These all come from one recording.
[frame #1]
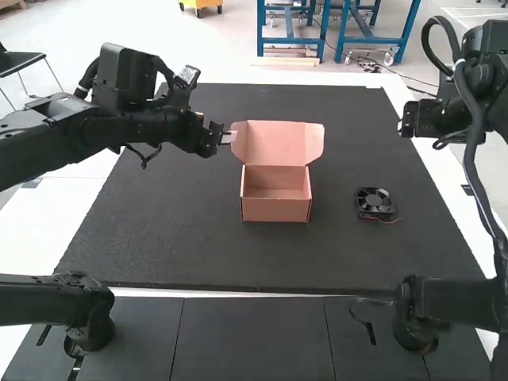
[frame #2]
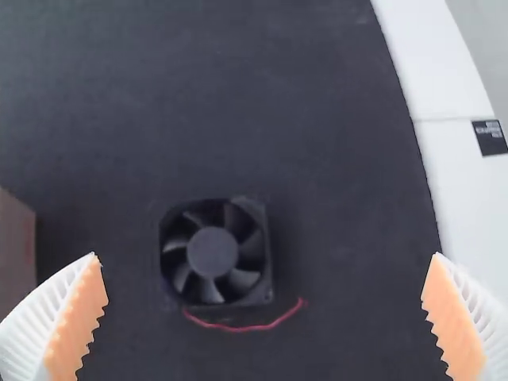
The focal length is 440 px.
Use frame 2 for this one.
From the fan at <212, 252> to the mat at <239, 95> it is 0.173 m.
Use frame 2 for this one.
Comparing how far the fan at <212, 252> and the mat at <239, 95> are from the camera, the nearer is the fan.
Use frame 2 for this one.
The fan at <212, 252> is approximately 0.092 m in width.
